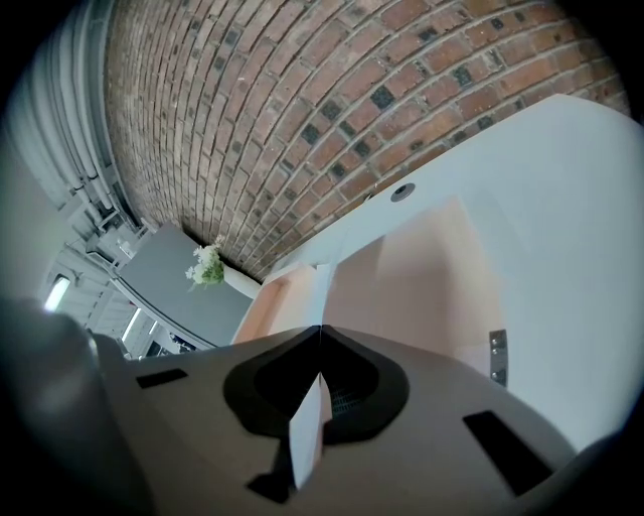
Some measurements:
Input: What's the camera depth reading for the point at (261, 121) in centimeters?
Output: 32.5
Input: Does the folder located at (424, 271) appear deeper in the image than the point at (437, 143)? Answer yes or no.
Output: no
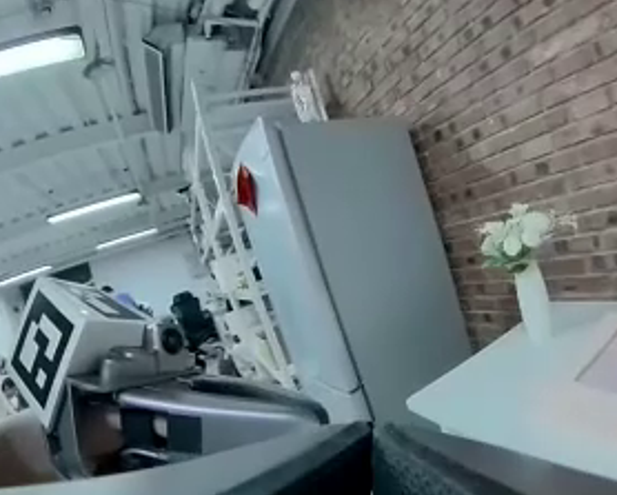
Input: What's the camera depth reading for the point at (334, 34) in centimeters?
Output: 160.6
Input: Does the point at (178, 74) appear deeper in the image than the point at (436, 14)? Answer yes or no.
Output: yes
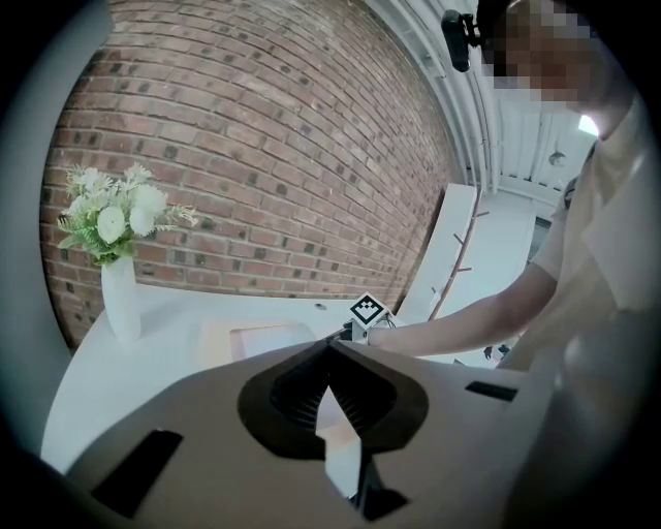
Input: What's the camera depth reading for the point at (412, 194) in centimeters?
Output: 98.2
Input: Does the folder located at (258, 337) appear deeper in the image than the point at (445, 177)? Answer yes or no.
Output: no
